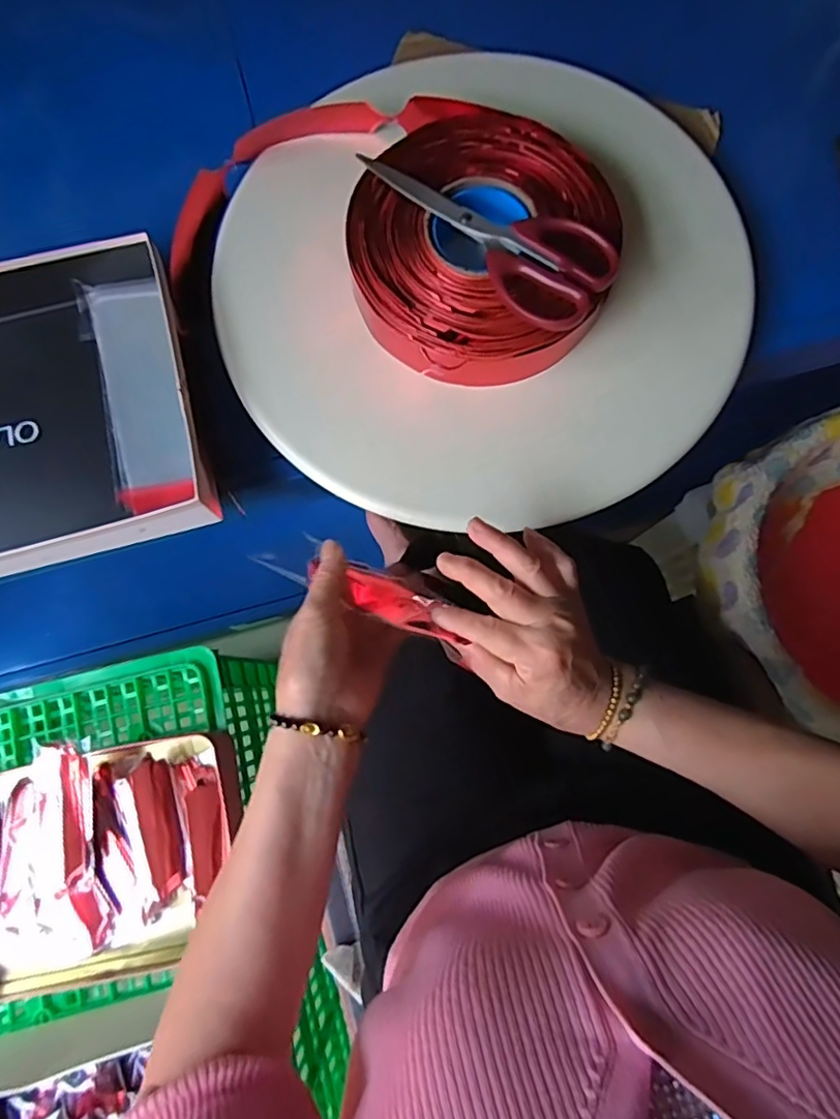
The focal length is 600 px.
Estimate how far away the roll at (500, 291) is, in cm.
43.4
